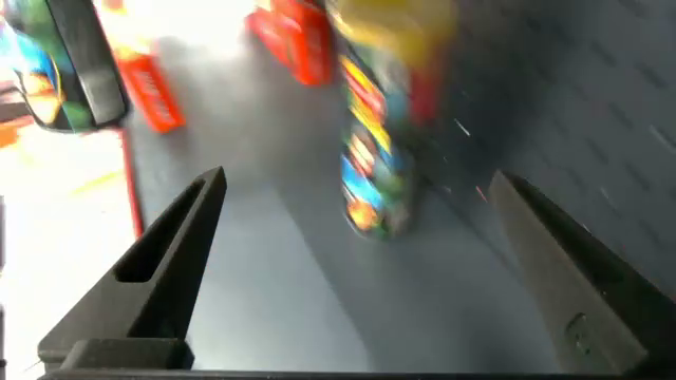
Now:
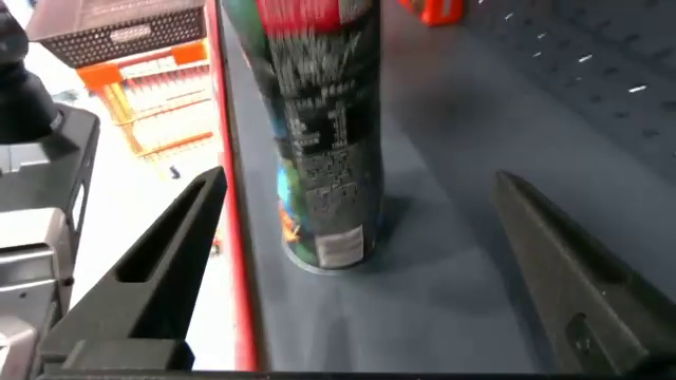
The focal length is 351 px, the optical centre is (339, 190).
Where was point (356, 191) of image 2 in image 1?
moved
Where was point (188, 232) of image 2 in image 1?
on the gripper
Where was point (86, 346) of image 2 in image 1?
on the gripper
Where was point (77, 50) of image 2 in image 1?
out of view
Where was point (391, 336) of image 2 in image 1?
out of view
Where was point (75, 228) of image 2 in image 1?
out of view
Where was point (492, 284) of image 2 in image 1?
[319, 329]
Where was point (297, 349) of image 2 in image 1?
out of view
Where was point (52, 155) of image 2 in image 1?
out of view
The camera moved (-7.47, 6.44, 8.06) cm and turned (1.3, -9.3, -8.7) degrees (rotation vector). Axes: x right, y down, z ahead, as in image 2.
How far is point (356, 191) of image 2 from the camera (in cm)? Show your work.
In image 1: it moved, so can't triangulate
Depth ≈ 15.9 cm
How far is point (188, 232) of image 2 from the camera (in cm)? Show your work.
In image 1: it moves with the camera, so can't triangulate
Depth ≈ 9.1 cm
